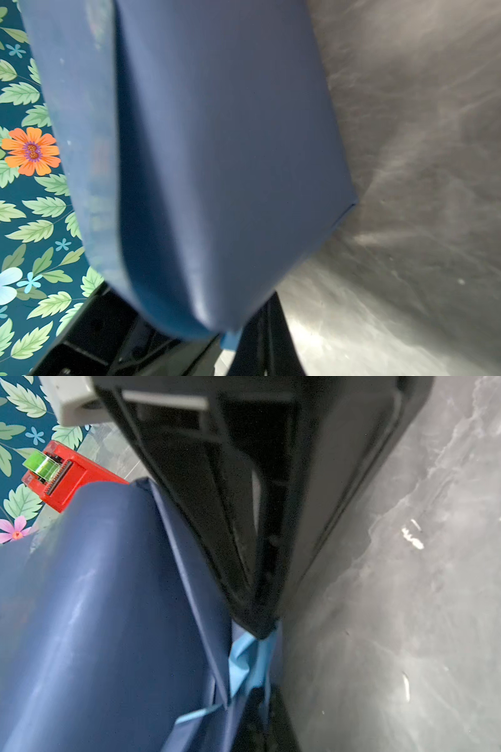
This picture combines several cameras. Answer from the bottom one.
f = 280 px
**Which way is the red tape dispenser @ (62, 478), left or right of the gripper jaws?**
Looks like left.

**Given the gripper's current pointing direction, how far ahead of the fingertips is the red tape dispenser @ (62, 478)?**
The red tape dispenser @ (62, 478) is 17 cm ahead.

